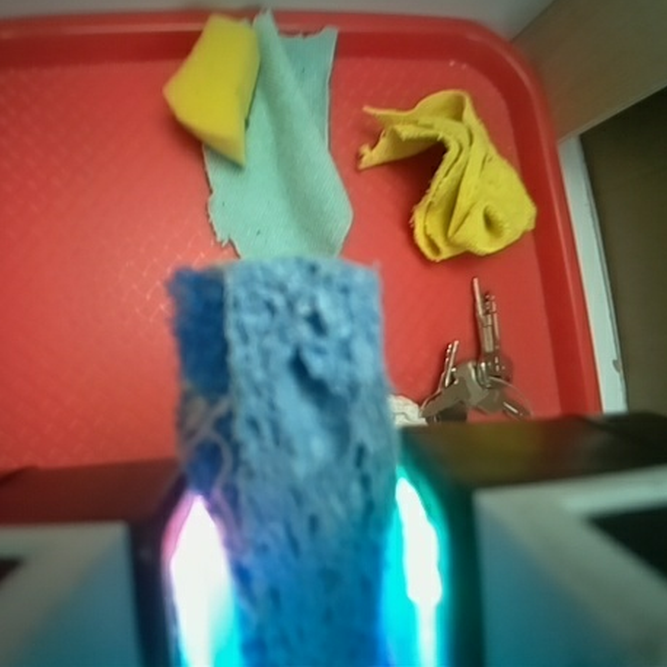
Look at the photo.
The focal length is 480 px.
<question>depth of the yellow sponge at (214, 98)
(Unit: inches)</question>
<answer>~8 inches</answer>
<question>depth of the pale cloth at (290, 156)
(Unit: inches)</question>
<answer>~9 inches</answer>
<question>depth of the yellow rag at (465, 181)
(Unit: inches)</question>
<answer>~9 inches</answer>
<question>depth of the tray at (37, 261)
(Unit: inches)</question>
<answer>~9 inches</answer>
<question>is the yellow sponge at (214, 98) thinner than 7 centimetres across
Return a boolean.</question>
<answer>true</answer>
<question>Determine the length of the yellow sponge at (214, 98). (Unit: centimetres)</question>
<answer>~6 centimetres</answer>
